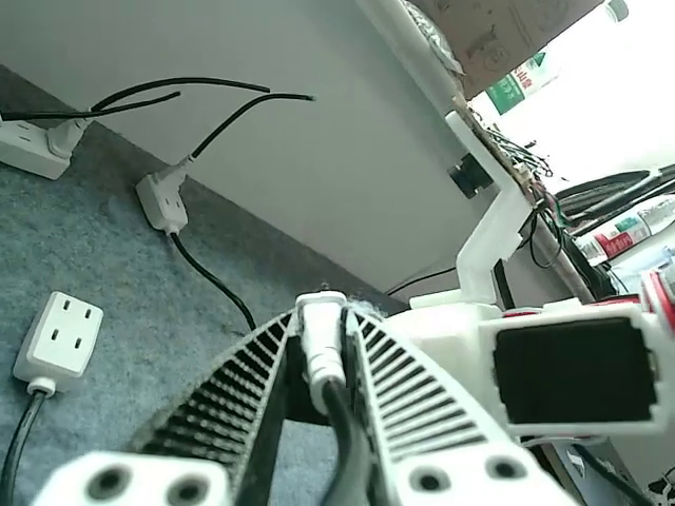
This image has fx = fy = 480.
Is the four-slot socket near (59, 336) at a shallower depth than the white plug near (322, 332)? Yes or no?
no
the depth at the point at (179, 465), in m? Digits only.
0.074
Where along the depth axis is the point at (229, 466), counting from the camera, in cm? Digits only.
7.9
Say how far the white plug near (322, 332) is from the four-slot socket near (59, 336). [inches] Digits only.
8.0
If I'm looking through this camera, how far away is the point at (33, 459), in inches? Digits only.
9.1
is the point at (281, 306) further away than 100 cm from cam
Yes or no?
no
